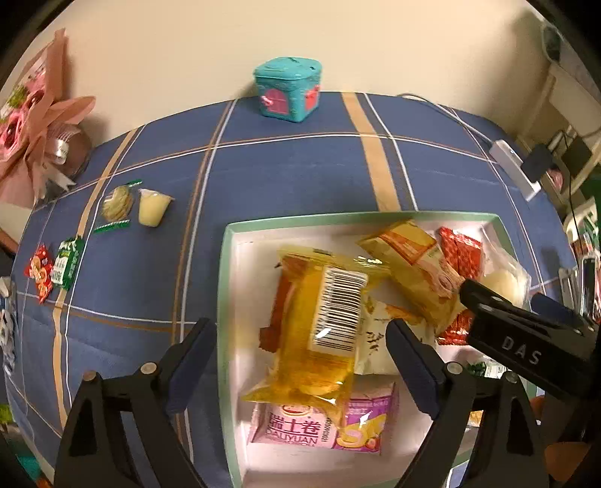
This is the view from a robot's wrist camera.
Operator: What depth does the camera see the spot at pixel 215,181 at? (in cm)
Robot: It's roughly 24.3 cm from the lens.
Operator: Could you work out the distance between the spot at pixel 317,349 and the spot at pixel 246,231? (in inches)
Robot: roughly 4.9 in
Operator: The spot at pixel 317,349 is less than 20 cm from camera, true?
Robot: Yes
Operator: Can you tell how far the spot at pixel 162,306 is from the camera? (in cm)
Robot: It's about 18.7 cm away.
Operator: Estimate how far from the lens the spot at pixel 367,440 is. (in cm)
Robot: 11.1 cm from the camera.
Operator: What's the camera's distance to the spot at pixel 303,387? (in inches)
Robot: The depth is 4.0 in.
